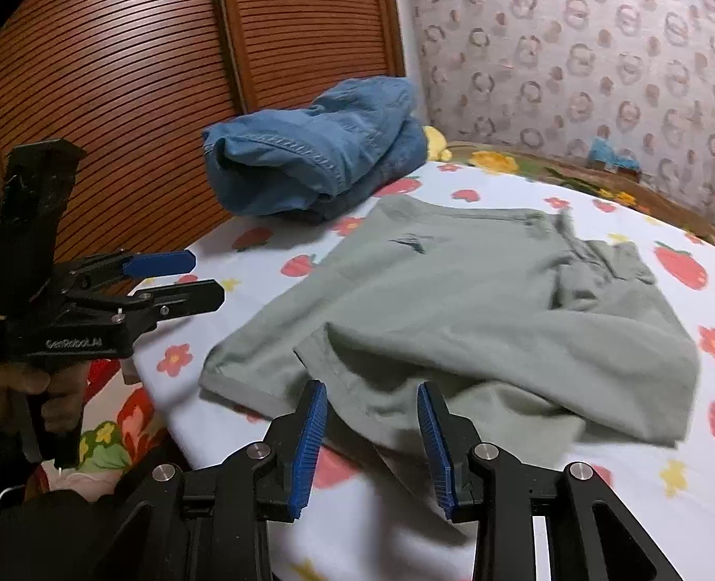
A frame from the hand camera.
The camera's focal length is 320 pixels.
How much distance lies between point (343, 544) and point (166, 417), point to point?
a: 5.7 inches b: 3.5 inches
a
What distance separates point (416, 241) from the camera?
a: 61.5 inches b: 19.9 inches c: 35.0 inches d: 11.3 inches
d
Of point (166, 417) and point (343, 544), is the latter farther from the camera?
a: Yes b: No
b
How far off is point (439, 240) from whoever took this picture?
a: 11.4 inches b: 16.8 inches
a
How far from the camera would you say point (601, 307) is?
a: 7.4 inches b: 10.6 inches c: 15.3 inches d: 21.9 inches
a
Looking at this photo, would you say point (331, 485) is nearer to the camera than point (195, 95)?
a: Yes b: No
a
Checking: how far is point (195, 95) from point (439, 240)?
a: 50.0 inches b: 10.3 inches c: 17.5 inches d: 29.5 inches
d
